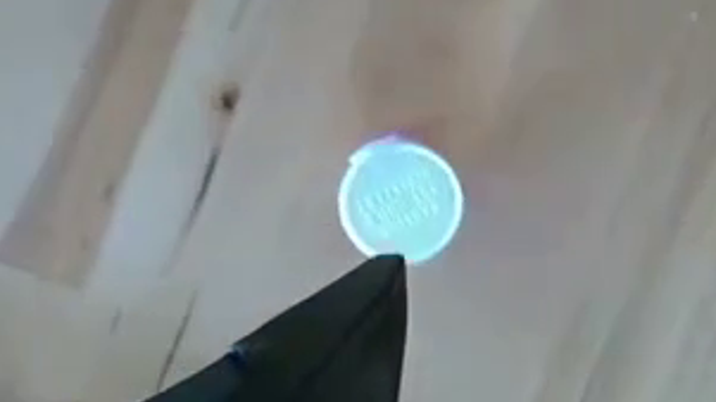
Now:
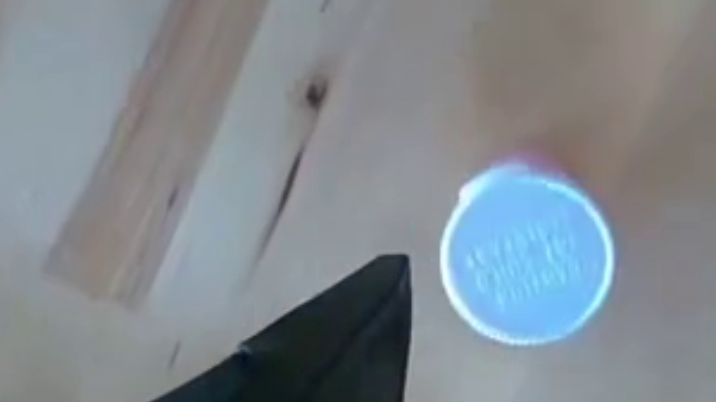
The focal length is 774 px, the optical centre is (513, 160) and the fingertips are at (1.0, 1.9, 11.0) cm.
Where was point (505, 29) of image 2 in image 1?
[379, 42]
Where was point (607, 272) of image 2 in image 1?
[458, 211]
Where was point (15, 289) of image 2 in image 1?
out of view
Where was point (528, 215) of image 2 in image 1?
[401, 171]
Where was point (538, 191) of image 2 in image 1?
[408, 155]
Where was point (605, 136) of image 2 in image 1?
[459, 121]
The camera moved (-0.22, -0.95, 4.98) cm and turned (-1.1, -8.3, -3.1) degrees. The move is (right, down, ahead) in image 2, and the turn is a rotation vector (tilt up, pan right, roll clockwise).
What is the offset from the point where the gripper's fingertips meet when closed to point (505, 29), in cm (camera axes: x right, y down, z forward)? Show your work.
In image 1: (379, 42)
Lens distortion: small
With the camera's turn undone = (379, 42) rotated by (1.1, 8.3, 3.1) degrees = (499, 24)
Parallax in x = 499 - 505 = -6 px, too small to triangulate
Depth ≈ 16.9 cm
Right of the camera = (x - centre x) * depth / focal length = (505 - 513) * 16.9 / 774 = -0.2 cm
Down from the camera = (y - centre y) * depth / focal length = (29 - 160) * 16.9 / 774 = -2.9 cm
Offset = (right, down, depth) - fingertips = (-0.2, -2.9, 16.9) - (1.0, 1.9, 11.0) = (-1.2, -4.8, 5.9) cm
Between the fingers? no
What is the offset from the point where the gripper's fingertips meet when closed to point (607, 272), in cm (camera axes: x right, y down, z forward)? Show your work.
In image 1: (458, 211)
Lens distortion: small
With the camera's turn undone = (458, 211) rotated by (1.1, 8.3, 3.1) degrees = (568, 196)
Parallax in y = 196 - 272 = -76 px
Pixels from centre = 196 - 160 = 36 px
Depth = (focal length * move down - pixels from centre * move ahead) / parallax = (774 * (-0.95) - 36 * 4.98) / (-76) = (-735.3 - 179.28) / (-76) = -914.58 / (-76) = 12.0 cm
Right of the camera = (x - centre x) * depth / focal length = (607 - 513) * 12.0 / 774 = 1.5 cm
Down from the camera = (y - centre y) * depth / focal length = (272 - 160) * 12.0 / 774 = 1.7 cm
Offset = (right, down, depth) - fingertips = (1.5, 1.7, 12.0) - (1.0, 1.9, 11.0) = (0.5, -0.2, 1.0) cm
Between the fingers? maybe
